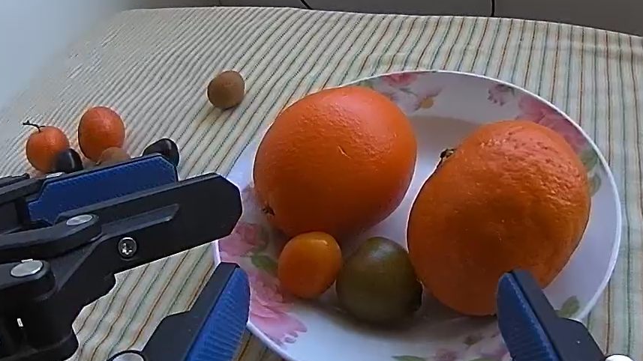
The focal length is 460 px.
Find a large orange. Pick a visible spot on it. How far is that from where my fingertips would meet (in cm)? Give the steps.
Where the fingertips would meet: pixel (371, 283), depth ≈ 12.9 cm
Large orange: pixel (506, 201), depth ≈ 13.4 cm
Forward = object depth - fingertip depth = 13.4 - 12.9 = 0.5 cm
Right of the fingertips ≈ 4.0 cm
Down from the fingertips ≈ -2.3 cm
Distance = sqrt(forward^2 + right^2 + down^2) = sqrt(0.5^2 + 4.0^2 + (-2.3)^2) = 4.6 cm
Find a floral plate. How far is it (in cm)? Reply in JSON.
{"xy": [439, 350], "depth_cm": 15.1}
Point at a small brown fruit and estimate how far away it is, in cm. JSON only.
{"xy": [226, 89], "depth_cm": 30.7}
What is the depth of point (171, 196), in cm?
11.9
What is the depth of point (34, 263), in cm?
7.1
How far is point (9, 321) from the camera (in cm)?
6.3
